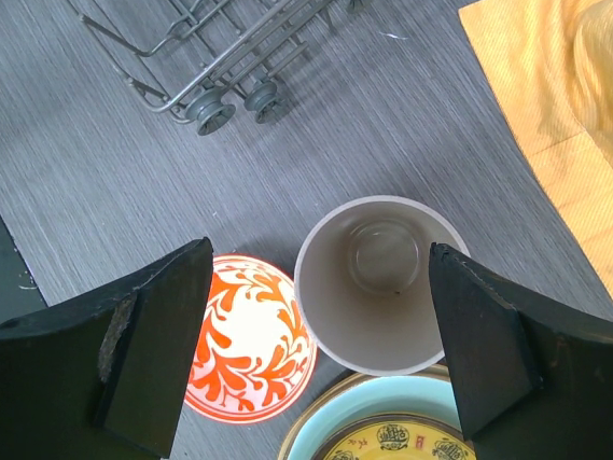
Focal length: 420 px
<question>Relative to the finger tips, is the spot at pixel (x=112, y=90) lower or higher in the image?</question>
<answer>Higher</answer>
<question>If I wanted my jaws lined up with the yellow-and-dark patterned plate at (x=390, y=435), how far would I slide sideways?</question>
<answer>Right 0.049m</answer>
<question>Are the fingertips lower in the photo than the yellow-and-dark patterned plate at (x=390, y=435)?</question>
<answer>No</answer>
